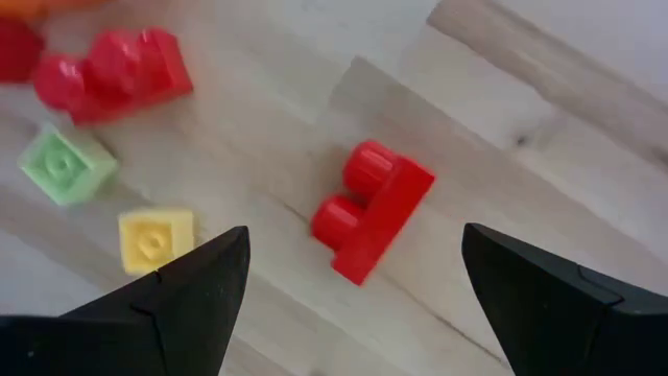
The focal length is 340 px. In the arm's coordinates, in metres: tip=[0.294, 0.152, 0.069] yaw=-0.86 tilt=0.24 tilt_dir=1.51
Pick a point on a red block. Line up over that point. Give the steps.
Red block: at (356, 225)
Going straight down, the gripper lands at: (373, 208)
Error right in the image ≈ -0.008 m
Error up in the image ≈ -0.009 m
Image right, in the arm's axes = (cos(yaw), sin(yaw)) = (cos(-0.86), sin(-0.86)) = (0.652, -0.758)
Image up, in the arm's axes = (-sin(yaw), cos(yaw)) = (0.758, 0.652)
Move = error right × image right + error up × image up = -0.008 × (0.652, -0.758) + (-0.009) × (0.758, 0.652) = (-0.012, 0.000) m
Target = tip + move = (0.294, 0.152) + (-0.012, 0.000) = (0.282, 0.152) m
Length of the move = √((-0.012)² + 0.000²) = 0.012 m
Lined up before the move (within 0.02 m)? 0.012 < 0.02, so yes
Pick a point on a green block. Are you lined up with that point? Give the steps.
Green block: at (66, 162)
Going straight down, the gripper lands at: (373, 208)
Error right in the image ≈ -0.166 m
Error up in the image ≈ 0.017 m
Image right, in the arm's axes = (cos(yaw), sin(yaw)) = (cos(-0.86), sin(-0.86)) = (0.652, -0.758)
Image up, in the arm's axes = (-sin(yaw), cos(yaw)) = (0.758, 0.652)
Move = error right × image right + error up × image up = -0.166 × (0.652, -0.758) + 0.017 × (0.758, 0.652) = (-0.095, 0.137) m
Target = tip + move = (0.294, 0.152) + (-0.095, 0.137) = (0.199, 0.289) m
Length of the move = √((-0.095)² + 0.137²) = 0.167 m
Lined up (within 0.02 m)? 0.167 ≥ 0.02, so no
